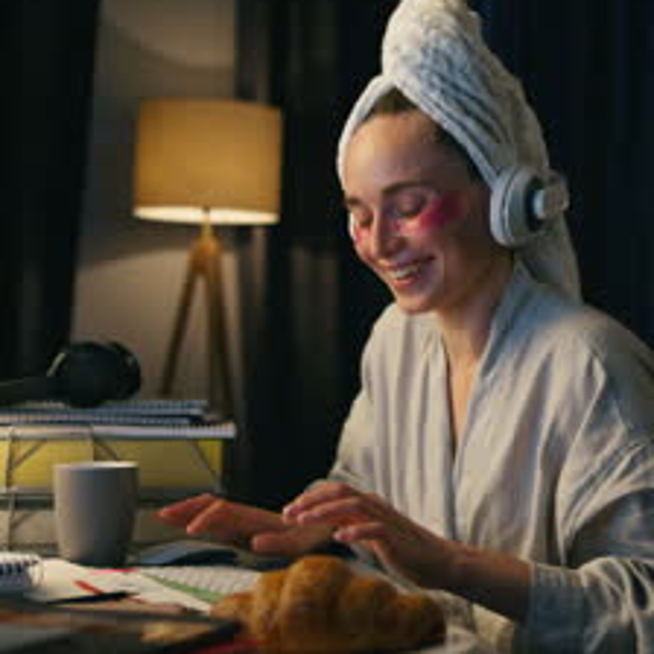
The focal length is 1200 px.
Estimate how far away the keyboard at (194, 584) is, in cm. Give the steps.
Edges: (142, 573), (261, 573)
True span ~ 11.2 cm
Span in the image = 261 - 142 = 119 px
Distance from the camera = focal length * true span / span in the image = 1200 * 11.2 / 119 = 112.9 cm
